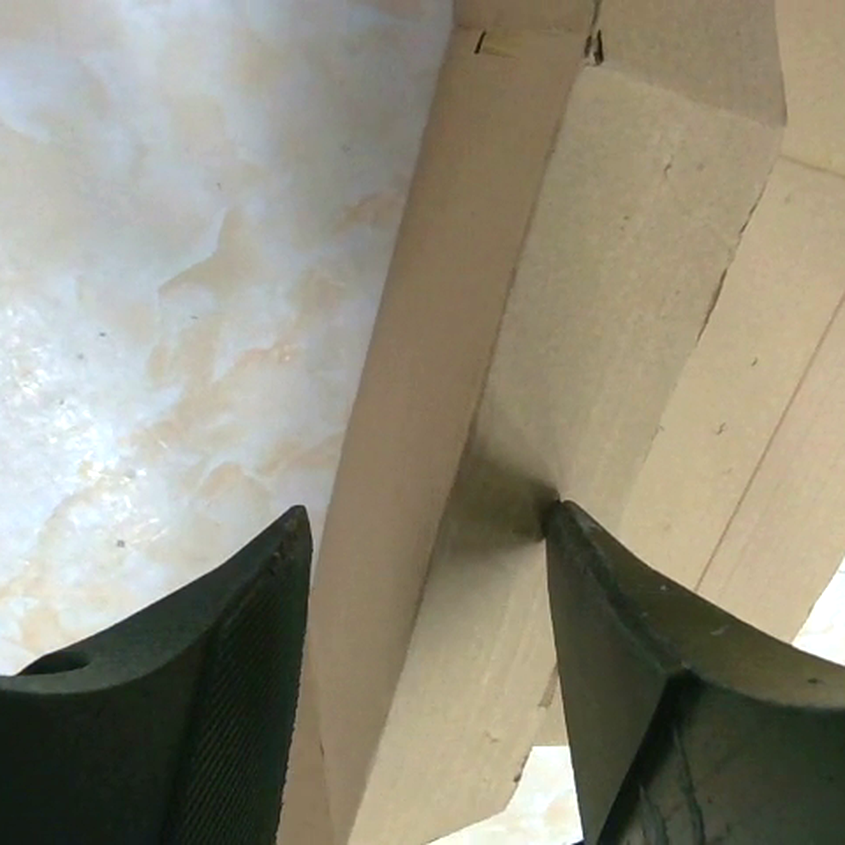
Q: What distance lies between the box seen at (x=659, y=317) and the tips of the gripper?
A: 5.7 cm
